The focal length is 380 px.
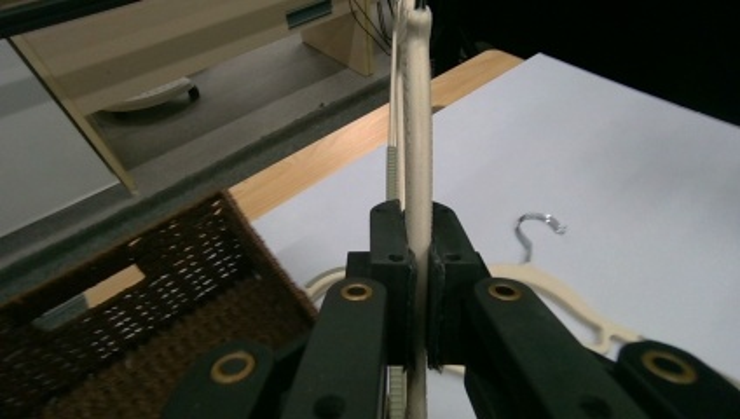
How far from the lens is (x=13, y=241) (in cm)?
127.7

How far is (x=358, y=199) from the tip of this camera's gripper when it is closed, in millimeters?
369

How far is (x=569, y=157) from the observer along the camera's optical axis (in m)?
0.511

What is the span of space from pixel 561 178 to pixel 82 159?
141.0 centimetres

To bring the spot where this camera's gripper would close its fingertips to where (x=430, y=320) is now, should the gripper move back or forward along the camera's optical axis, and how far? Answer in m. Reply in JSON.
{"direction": "back", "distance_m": 0.030}

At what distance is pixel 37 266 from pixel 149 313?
122.0 cm

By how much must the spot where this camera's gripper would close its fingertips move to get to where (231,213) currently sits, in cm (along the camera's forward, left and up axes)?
(22.0, 13.3, 0.4)

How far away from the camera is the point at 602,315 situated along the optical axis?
361mm

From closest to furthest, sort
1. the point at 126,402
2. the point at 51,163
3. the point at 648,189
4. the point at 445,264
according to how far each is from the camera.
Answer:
the point at 445,264 < the point at 126,402 < the point at 648,189 < the point at 51,163

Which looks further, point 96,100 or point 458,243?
point 96,100

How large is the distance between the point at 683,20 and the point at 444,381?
3.338 feet

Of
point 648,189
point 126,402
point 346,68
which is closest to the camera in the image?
point 126,402

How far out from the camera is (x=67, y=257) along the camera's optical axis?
1.230 m

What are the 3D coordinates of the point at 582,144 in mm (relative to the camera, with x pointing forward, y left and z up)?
(527, -296, 92)

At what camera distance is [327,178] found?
50.8 centimetres

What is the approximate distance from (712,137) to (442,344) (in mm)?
647

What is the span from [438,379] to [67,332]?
317 mm

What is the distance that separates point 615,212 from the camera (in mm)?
445

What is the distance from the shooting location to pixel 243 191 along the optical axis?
52.7cm

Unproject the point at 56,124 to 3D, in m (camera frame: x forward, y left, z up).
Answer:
(1.133, 0.947, 0.256)

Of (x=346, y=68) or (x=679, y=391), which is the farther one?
(x=346, y=68)

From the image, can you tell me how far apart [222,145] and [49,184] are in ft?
1.911

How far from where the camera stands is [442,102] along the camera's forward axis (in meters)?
0.644

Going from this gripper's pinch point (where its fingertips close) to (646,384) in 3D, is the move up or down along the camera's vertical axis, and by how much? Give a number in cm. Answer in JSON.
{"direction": "down", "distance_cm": 1.8}

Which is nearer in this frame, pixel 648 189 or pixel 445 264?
pixel 445 264

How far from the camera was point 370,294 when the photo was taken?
0.072 metres

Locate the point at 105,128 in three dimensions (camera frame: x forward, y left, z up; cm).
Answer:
(170.3, 120.1, 36.8)
